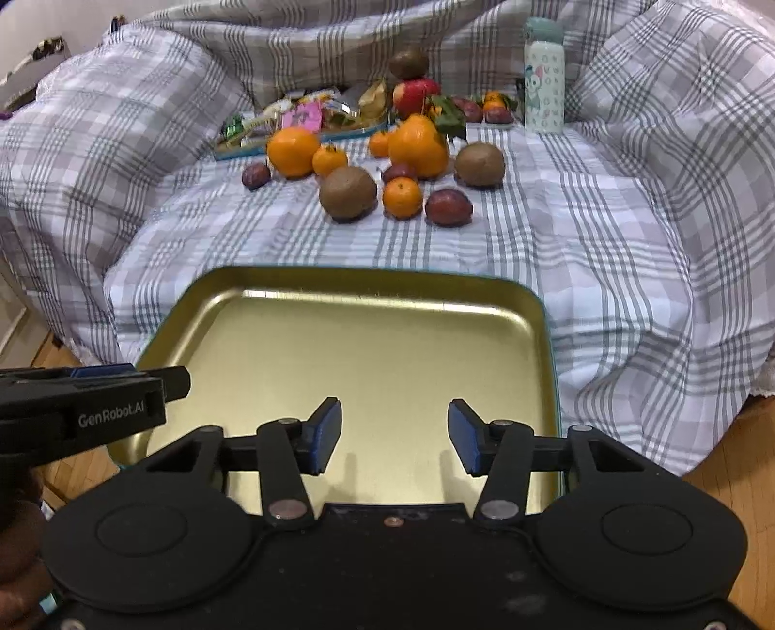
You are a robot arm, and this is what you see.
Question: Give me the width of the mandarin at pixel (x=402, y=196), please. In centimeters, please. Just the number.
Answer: 4.0

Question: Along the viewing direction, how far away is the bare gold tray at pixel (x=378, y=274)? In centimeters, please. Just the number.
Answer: 29.0

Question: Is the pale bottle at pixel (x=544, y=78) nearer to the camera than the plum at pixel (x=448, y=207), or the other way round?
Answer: plum

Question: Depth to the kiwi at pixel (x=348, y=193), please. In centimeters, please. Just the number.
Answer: 33.3

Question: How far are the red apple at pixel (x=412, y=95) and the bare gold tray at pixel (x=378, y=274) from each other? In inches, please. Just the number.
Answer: 14.0

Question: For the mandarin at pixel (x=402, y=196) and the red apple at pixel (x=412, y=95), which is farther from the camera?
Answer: red apple

